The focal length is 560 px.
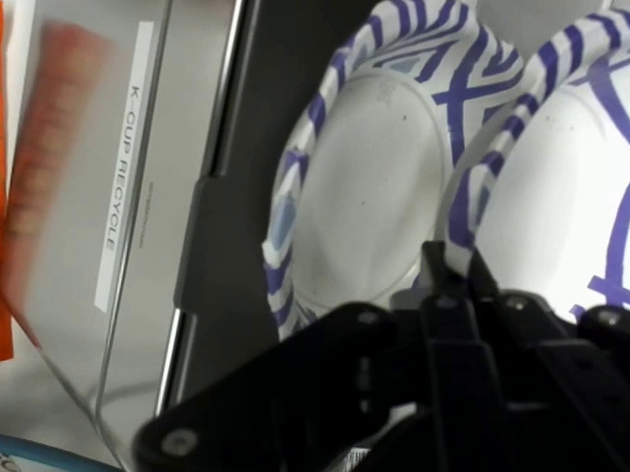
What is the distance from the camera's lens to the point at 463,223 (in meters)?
0.15

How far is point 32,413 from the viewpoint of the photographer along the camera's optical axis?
1.323ft

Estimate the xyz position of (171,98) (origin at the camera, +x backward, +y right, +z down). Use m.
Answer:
(-0.205, -0.052, -0.050)

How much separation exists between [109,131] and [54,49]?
0.303ft

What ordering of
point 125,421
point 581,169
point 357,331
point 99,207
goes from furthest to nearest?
point 99,207 > point 125,421 > point 581,169 > point 357,331

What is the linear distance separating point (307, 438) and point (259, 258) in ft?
0.34

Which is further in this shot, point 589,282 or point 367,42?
point 589,282

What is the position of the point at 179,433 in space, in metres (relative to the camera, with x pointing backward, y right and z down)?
(-0.089, -0.021, 0.031)

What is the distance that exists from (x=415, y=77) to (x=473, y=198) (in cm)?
9.1

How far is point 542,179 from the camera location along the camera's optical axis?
0.19m

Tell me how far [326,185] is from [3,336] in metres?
0.27

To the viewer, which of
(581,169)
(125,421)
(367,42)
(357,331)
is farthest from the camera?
(125,421)

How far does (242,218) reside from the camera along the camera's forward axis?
0.19 metres

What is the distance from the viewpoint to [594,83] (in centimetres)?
18.0

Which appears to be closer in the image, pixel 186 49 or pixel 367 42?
pixel 367 42

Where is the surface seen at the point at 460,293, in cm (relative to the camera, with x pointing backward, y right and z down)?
(-13.4, 3.5, 1.4)

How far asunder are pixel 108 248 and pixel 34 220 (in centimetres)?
9.8

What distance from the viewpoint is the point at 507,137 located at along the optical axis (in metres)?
0.15

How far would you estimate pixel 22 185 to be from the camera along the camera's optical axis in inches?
13.09

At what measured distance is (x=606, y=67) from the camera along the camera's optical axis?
6.87 inches

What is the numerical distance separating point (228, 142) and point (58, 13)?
17.9 centimetres

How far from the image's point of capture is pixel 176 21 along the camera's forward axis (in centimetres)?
20.4

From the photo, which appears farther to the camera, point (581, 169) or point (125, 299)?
point (125, 299)
